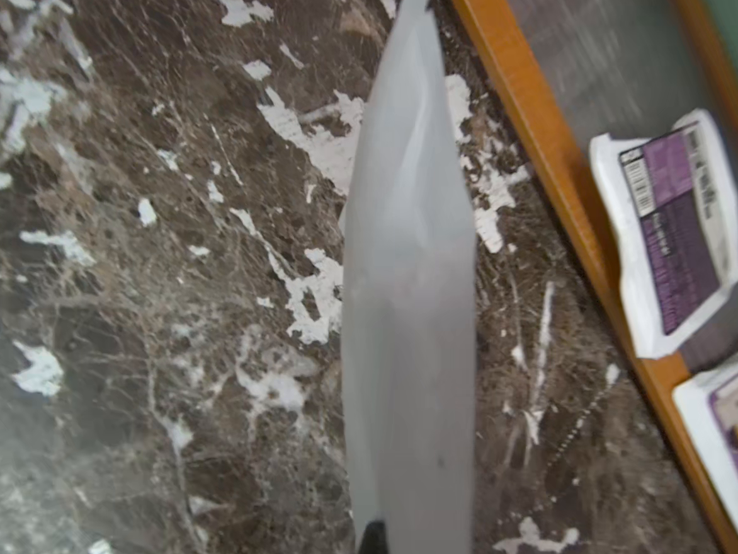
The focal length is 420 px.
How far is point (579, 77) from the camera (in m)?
0.247
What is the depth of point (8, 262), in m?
0.129
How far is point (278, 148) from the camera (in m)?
0.168
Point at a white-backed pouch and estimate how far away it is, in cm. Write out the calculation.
Pixel: (665, 183)
Edges: (655, 138), (698, 328)
Size in pixels = √((698 − 655)² + (328 − 138)²) = 195 px
Real size ≈ 8.5 cm
Depth = focal length × real size / size in pixels = 420 × 8.5 / 195 = 18.3 cm
